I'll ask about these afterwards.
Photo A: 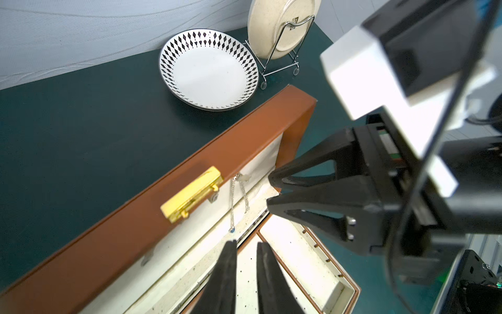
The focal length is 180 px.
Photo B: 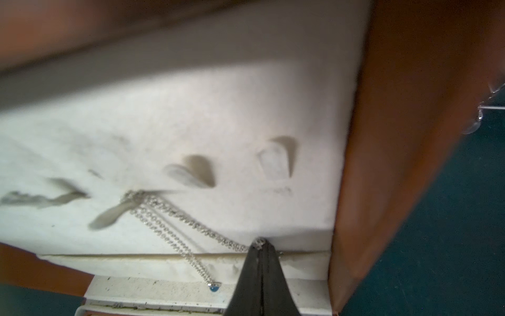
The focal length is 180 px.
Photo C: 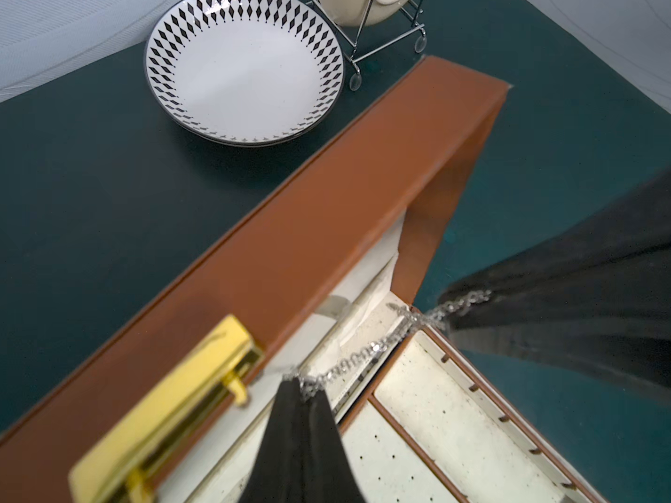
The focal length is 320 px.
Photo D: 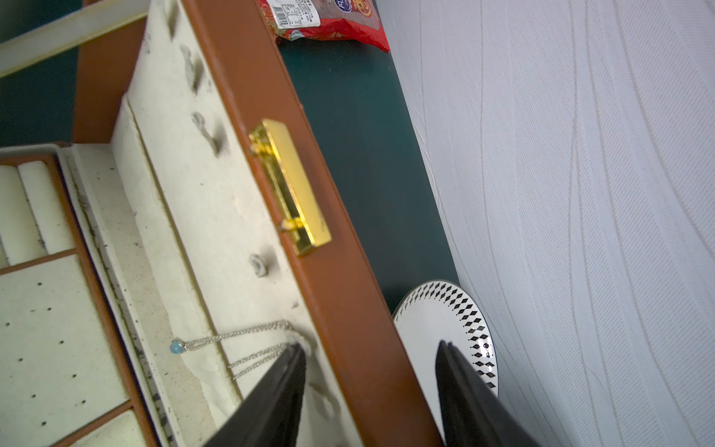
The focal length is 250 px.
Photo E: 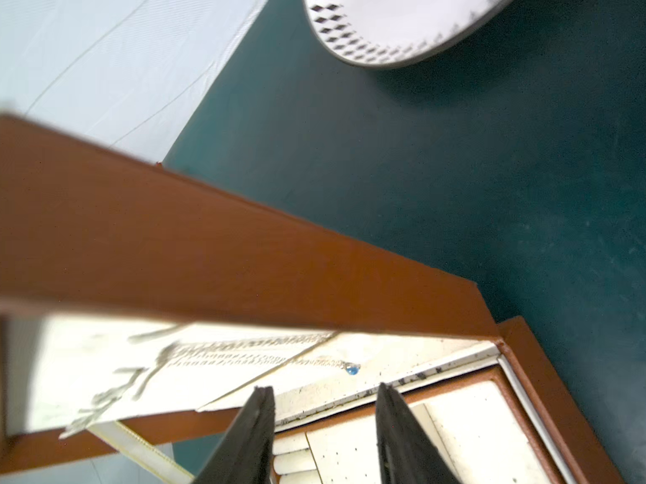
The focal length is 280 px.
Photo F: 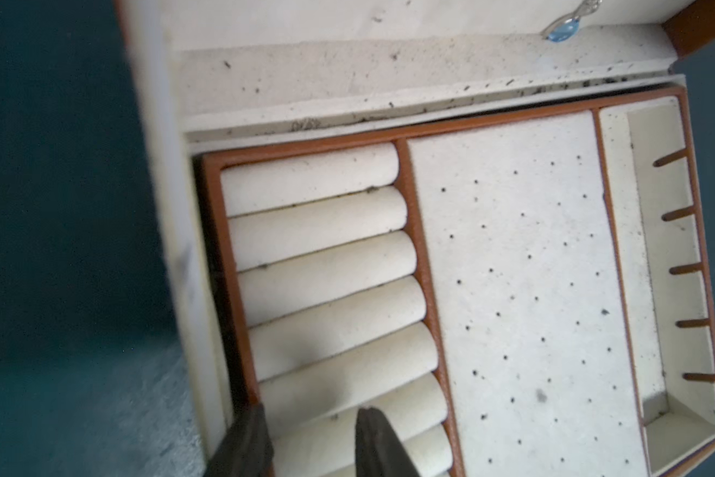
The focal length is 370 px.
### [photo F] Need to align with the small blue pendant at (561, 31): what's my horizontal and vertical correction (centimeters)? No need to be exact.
9 cm to the right / 9 cm up

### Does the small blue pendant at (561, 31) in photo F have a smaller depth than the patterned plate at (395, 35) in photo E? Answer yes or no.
yes

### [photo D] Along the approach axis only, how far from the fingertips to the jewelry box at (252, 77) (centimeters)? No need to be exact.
2 cm

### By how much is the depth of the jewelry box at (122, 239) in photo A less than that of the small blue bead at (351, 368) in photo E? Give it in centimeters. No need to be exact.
10 cm

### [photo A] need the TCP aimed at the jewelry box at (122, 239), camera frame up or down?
up

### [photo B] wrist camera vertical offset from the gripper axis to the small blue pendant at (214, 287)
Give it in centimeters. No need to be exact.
6 cm down

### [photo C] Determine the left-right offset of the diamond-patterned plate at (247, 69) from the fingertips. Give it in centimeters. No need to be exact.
6 cm to the left

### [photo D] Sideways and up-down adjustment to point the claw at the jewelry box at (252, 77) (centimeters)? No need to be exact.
3 cm to the left / 9 cm up

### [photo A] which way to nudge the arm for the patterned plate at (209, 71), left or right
left

